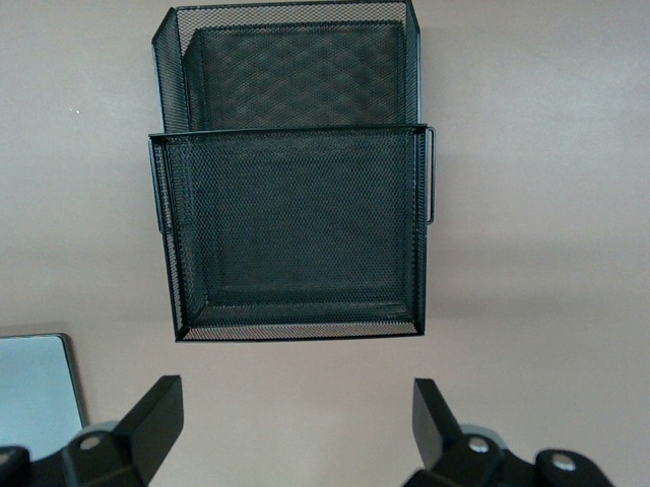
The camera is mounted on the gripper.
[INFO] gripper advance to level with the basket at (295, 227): 353 mm
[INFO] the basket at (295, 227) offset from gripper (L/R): 28 mm to the left
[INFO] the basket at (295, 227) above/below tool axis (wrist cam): 42 mm up
